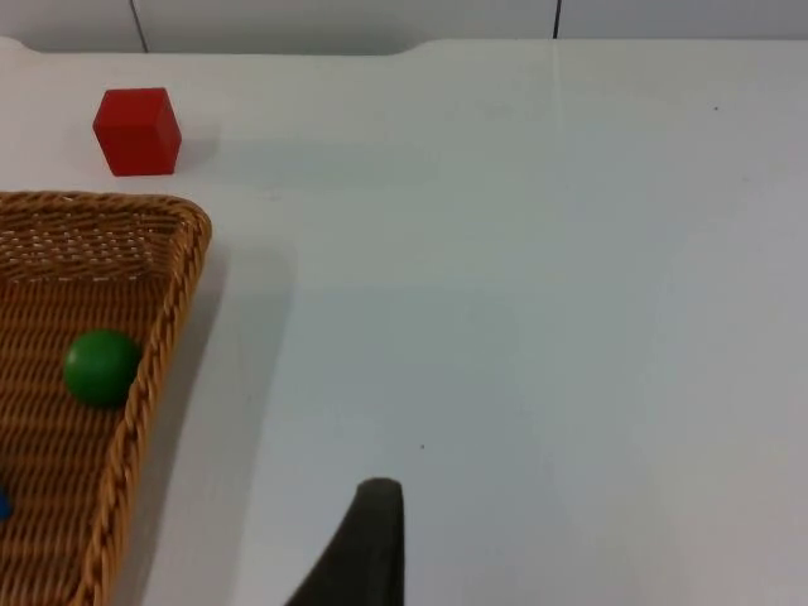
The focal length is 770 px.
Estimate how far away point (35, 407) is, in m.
0.458
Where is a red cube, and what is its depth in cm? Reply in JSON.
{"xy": [135, 126], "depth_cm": 58.2}
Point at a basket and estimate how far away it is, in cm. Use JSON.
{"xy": [91, 261], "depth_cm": 51.9}
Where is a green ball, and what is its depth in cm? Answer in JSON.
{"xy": [102, 359], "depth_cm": 43.4}
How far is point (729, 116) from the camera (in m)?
0.645
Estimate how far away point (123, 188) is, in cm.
60.8
